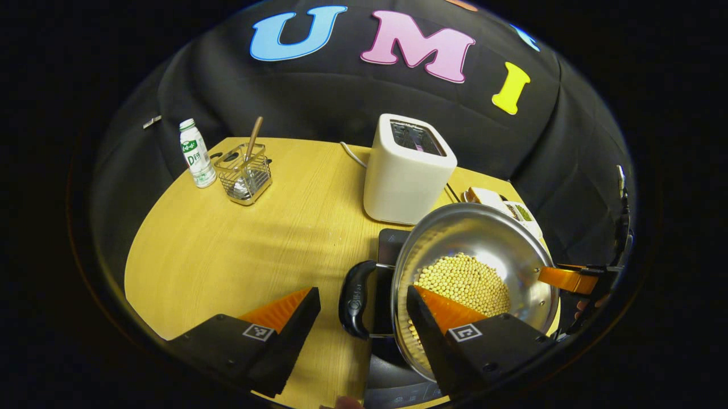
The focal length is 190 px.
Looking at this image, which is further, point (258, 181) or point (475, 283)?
point (258, 181)

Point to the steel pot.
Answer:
[483,250]

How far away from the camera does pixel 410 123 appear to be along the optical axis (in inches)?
12.54

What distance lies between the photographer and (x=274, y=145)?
0.50 metres

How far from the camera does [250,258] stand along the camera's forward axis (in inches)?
9.47

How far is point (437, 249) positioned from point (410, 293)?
0.11 meters

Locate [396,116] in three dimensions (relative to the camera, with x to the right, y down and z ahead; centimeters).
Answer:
(7.1, -21.9, 33.0)

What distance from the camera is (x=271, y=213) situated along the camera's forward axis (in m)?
0.31

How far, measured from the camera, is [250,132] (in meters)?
0.55

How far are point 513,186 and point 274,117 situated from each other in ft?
3.80

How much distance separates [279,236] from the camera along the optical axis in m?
0.28

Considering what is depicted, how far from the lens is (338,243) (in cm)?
29.0

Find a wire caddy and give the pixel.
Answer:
[244, 172]

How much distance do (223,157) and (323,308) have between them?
34.8cm

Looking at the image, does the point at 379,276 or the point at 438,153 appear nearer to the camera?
the point at 379,276

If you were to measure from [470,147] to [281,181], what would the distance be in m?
0.69

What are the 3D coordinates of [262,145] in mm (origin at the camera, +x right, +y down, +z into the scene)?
(-198, -142, 303)

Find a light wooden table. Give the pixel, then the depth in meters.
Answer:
[238, 250], 0.245 meters

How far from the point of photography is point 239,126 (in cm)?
51.9

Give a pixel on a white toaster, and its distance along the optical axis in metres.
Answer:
(407,167), 0.228 metres

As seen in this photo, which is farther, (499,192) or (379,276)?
(499,192)
